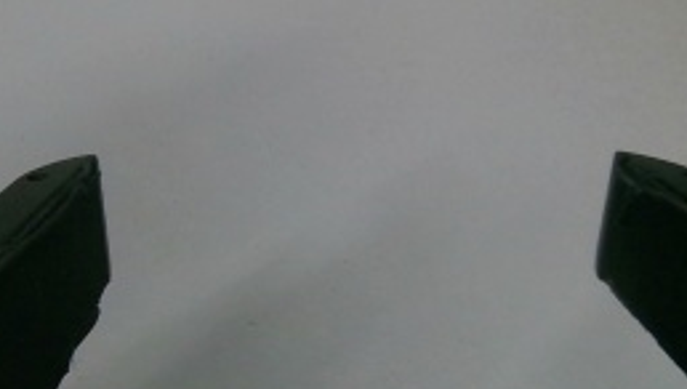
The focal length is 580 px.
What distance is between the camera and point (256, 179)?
0.521 ft

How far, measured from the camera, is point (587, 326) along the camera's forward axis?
0.15 m

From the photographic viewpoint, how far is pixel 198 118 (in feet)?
0.55

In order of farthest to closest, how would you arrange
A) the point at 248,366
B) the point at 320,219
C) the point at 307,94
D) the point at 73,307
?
1. the point at 307,94
2. the point at 320,219
3. the point at 248,366
4. the point at 73,307

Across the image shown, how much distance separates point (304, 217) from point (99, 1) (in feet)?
0.35

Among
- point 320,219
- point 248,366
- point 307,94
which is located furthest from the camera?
point 307,94

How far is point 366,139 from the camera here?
0.17 metres

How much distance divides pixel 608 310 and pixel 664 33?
0.12 metres

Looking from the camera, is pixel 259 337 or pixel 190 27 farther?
pixel 190 27

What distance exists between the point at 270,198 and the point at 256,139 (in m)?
0.02

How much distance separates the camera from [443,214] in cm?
16.1

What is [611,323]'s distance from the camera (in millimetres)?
151

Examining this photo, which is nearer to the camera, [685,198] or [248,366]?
[685,198]

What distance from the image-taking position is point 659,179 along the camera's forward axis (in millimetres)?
86

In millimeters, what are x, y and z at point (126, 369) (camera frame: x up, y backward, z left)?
(-39, -129, 49)

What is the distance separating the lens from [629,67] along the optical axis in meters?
0.20

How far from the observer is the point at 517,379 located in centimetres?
14.1

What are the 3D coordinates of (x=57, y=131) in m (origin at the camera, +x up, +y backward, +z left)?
(0.018, -0.158, 0.082)

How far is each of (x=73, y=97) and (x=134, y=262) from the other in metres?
0.06

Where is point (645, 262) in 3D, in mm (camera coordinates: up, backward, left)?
(-10, -88, -43)

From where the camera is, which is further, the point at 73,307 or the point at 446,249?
the point at 446,249

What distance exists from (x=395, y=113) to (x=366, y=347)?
0.237ft
